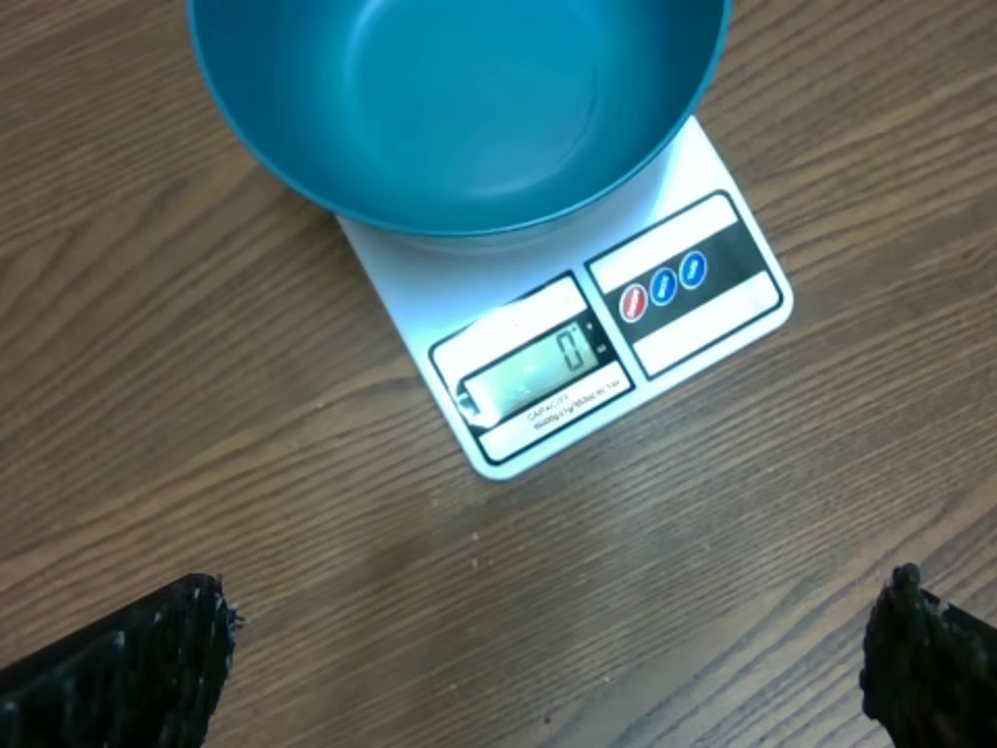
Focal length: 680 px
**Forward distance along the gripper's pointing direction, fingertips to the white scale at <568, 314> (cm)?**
18.7 cm

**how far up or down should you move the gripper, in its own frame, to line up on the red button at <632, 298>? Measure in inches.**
Down: 0.8 in

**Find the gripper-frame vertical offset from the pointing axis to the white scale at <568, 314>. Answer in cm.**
Down: 2.7 cm

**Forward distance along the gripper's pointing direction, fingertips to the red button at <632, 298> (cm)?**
19.2 cm

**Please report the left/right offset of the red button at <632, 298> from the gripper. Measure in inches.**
Right: 1.2 in

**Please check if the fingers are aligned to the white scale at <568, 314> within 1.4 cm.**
No

